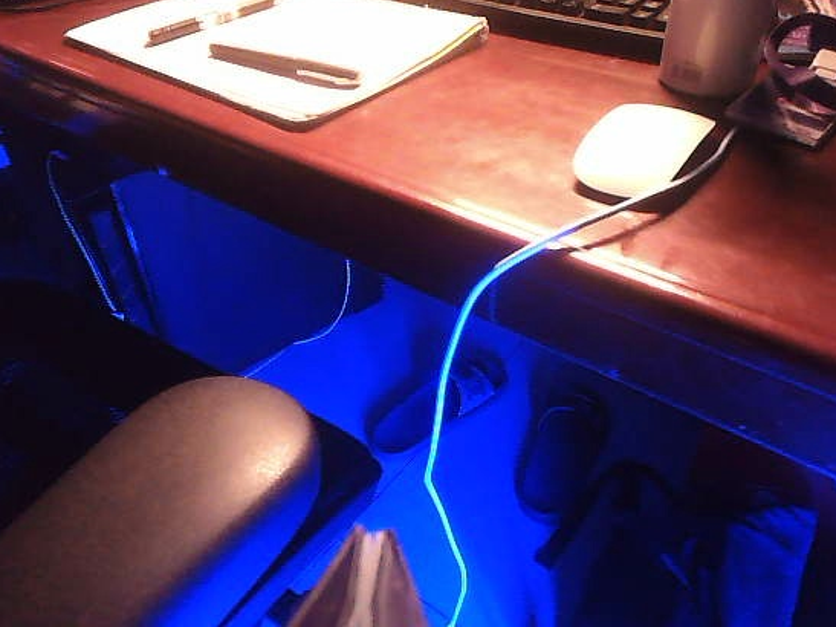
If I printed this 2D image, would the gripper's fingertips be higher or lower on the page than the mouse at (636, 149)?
Lower

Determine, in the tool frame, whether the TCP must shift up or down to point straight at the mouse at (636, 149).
Down

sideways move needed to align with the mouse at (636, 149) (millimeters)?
Right by 117 millimeters

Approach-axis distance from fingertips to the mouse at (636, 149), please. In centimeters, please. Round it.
31 centimeters

